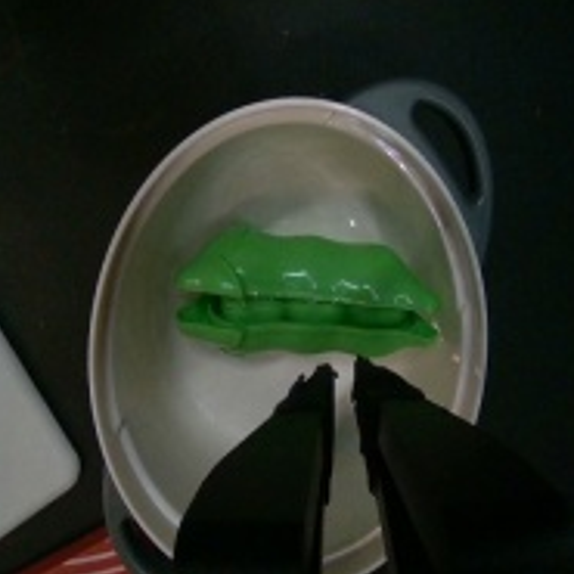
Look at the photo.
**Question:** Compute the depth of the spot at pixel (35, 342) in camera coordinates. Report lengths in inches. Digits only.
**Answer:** 7.1

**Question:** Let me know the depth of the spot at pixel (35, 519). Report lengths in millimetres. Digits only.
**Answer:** 192

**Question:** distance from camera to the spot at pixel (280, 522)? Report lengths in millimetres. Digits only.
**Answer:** 73

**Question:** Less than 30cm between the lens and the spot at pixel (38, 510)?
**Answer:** Yes.

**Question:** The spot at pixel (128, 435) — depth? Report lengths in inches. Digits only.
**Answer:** 5.4

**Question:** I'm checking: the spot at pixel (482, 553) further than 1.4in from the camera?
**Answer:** Yes.

